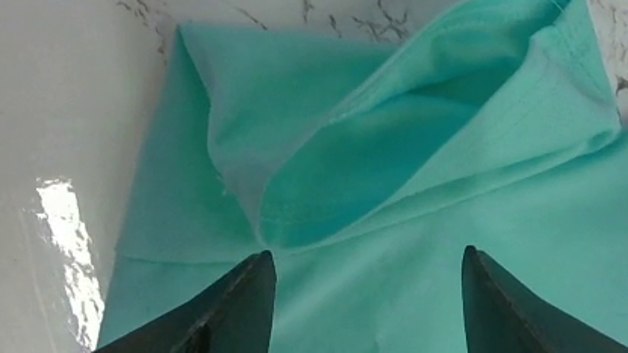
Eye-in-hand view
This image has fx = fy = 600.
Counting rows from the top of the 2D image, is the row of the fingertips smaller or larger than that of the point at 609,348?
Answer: smaller
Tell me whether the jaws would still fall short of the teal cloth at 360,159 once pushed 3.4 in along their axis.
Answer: nope
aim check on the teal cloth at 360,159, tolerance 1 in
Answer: yep
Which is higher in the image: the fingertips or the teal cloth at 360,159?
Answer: the teal cloth at 360,159
